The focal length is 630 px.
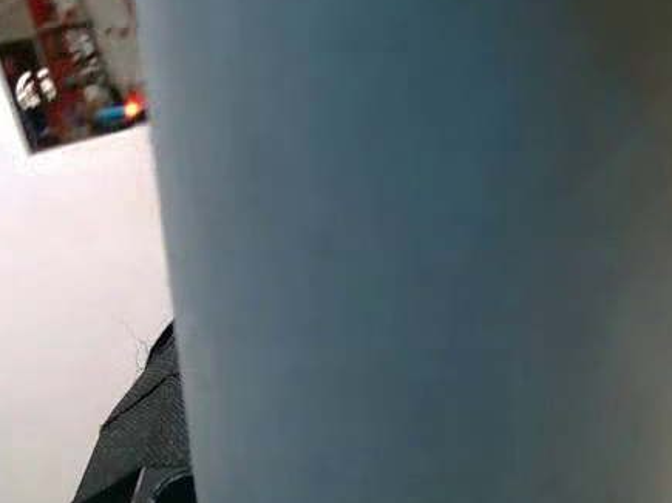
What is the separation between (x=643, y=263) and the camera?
4.6cm

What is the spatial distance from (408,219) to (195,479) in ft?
0.12

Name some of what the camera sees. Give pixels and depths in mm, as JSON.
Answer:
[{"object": "pale blue table leg", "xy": [433, 226], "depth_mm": 45}]

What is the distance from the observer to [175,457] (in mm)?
65

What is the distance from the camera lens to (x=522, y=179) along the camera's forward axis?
0.04 m

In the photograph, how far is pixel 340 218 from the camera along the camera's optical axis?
4.6cm

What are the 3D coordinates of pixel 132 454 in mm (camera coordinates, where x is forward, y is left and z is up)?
(66, 22, -21)

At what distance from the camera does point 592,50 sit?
0.129 ft

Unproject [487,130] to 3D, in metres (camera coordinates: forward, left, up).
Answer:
(0.041, -0.010, 0.008)

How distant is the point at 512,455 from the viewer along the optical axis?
5.5cm

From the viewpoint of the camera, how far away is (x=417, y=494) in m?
0.06

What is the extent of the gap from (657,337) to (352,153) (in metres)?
0.03

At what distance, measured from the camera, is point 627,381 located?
2.03 inches

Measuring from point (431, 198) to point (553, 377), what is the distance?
1.9 centimetres
